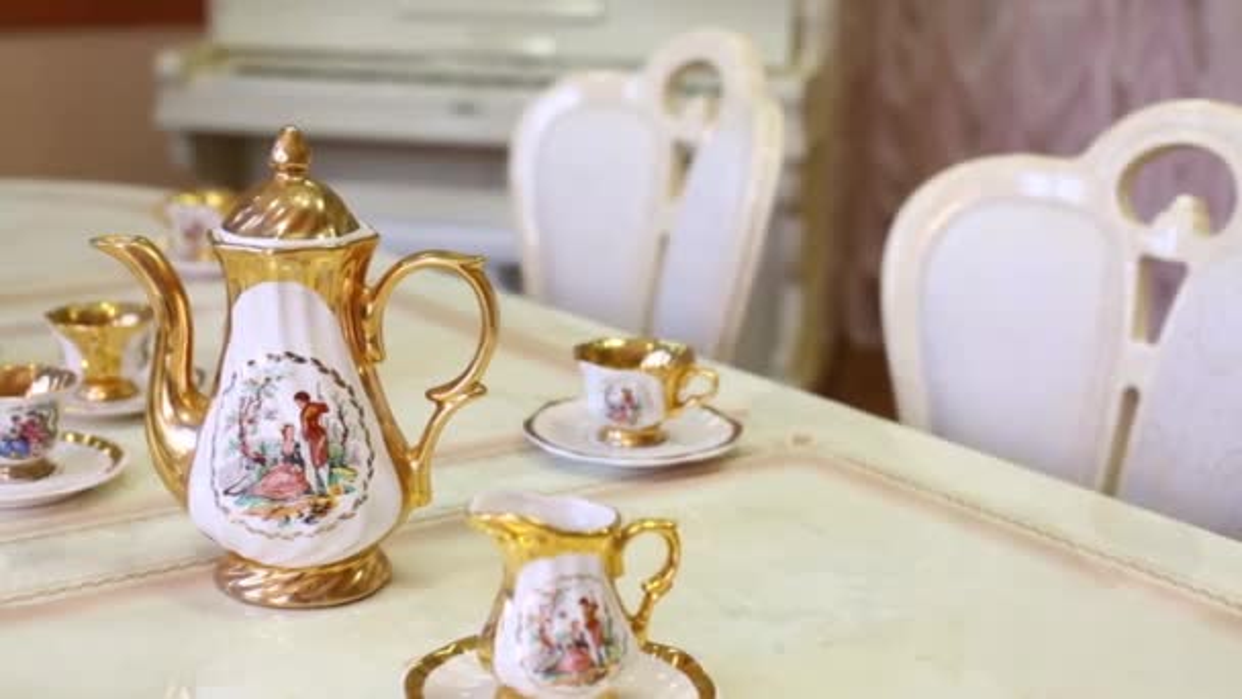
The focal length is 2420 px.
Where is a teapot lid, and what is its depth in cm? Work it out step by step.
Pixel: (291, 199)
Endpoints: (237, 197), (356, 219)
Apparent size = sqrt((356 - 237)**2 + (219 - 197)**2) = 121 px
Real size ~ 6.0 cm
Depth = focal length * real size / apparent size = 2420 * 6.0 / 121 = 120.0 cm
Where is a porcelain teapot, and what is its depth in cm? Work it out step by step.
Pixel: (293, 393)
Endpoints: (280, 131), (305, 606)
Apparent size = sqrt((305 - 280)**2 + (606 - 131)**2) = 476 px
Real size ~ 23.5 cm
Depth = focal length * real size / apparent size = 2420 * 23.5 / 476 = 119.5 cm
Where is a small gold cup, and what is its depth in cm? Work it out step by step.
Pixel: (640, 387)
Endpoints: (585, 387), (718, 385)
Apparent size = sqrt((718 - 585)**2 + (387 - 385)**2) = 133 px
Real size ~ 8.1 cm
Depth = focal length * real size / apparent size = 2420 * 8.1 / 133 = 147.4 cm
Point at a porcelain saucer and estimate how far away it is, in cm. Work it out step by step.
Pixel: (589, 448)
Endpoints: (526, 432), (736, 440)
Apparent size = sqrt((736 - 526)**2 + (440 - 432)**2) = 210 px
Real size ~ 13.0 cm
Depth = focal length * real size / apparent size = 2420 * 13.0 / 210 = 149.8 cm
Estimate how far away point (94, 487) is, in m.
1.38
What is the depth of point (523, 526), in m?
1.08
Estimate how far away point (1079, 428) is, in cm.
167.2
